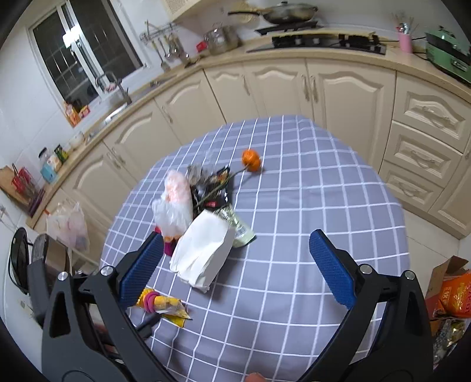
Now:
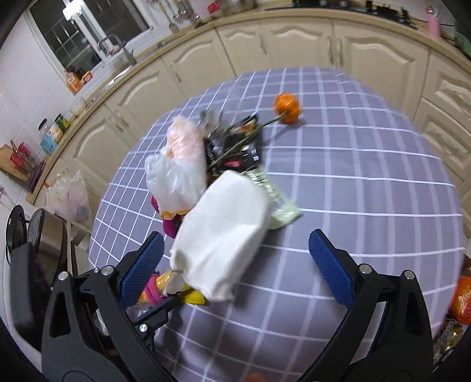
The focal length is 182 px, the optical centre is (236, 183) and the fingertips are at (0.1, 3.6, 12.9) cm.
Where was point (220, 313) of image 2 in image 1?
[203, 305]
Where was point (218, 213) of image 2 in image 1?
[198, 236]
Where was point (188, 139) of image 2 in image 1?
[180, 187]
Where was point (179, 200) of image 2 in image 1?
[175, 229]
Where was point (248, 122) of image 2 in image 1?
[222, 172]
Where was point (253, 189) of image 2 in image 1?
[218, 221]
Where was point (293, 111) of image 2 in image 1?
[255, 163]
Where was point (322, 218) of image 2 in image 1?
[272, 239]
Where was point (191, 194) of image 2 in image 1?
[182, 225]
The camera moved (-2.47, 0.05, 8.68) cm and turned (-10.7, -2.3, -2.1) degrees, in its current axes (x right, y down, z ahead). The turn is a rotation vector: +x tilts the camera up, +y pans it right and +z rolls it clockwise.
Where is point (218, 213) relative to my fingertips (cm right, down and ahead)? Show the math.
Same point in image 1: (198, 236)
Lens distortion: too large to triangulate
Depth by eye: about 13.1 cm
Right of the camera = (x - centre x) * depth / focal length = (218 - 236) * 13.1 / 182 = -1.3 cm
Down from the camera = (y - centre y) * depth / focal length = (213 - 183) * 13.1 / 182 = 2.2 cm
Offset = (right, down, depth) - fingertips = (-1.3, 2.2, 13.1) - (0.1, 3.6, 12.9) = (-1.4, -1.4, 0.2) cm
Between the fingers? maybe
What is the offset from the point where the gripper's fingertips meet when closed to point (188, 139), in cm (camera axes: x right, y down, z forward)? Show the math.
Same point in image 1: (180, 187)
Lens distortion: too large to triangulate
Depth by eye: about 19.1 cm
Right of the camera: about -5.2 cm
Down from the camera: about -4.9 cm
Offset = (right, down, depth) - fingertips = (-5.2, -4.9, 19.1) - (0.1, 3.6, 12.9) = (-5.3, -8.5, 6.2) cm
Between the fingers? no
